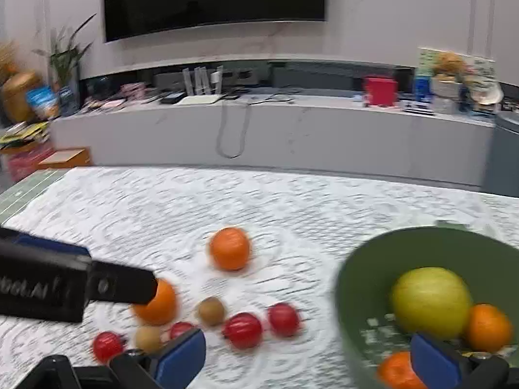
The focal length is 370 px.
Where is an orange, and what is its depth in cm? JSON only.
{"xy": [229, 244], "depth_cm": 37.1}
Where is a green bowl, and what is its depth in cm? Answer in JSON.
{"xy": [502, 277], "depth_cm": 29.5}
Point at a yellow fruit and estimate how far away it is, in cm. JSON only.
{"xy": [429, 298], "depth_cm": 27.6}
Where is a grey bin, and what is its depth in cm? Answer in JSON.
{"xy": [515, 154], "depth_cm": 126.5}
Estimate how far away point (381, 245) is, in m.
0.301
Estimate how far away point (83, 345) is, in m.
0.289
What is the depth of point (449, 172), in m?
1.582
